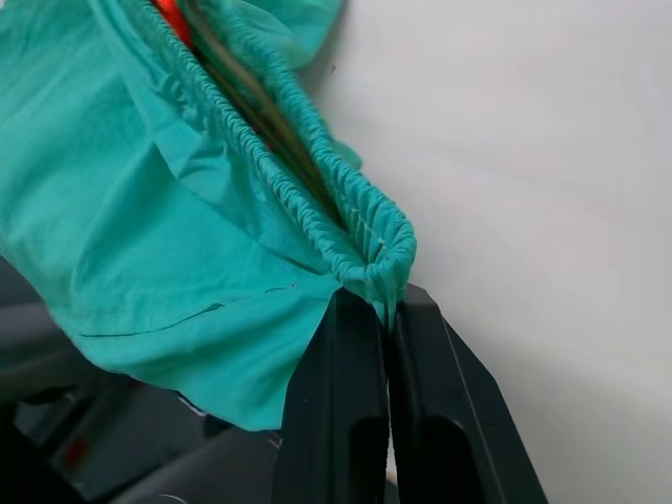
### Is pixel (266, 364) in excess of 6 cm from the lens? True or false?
True

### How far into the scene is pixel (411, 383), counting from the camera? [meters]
0.064

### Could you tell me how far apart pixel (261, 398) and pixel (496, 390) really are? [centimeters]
6.9

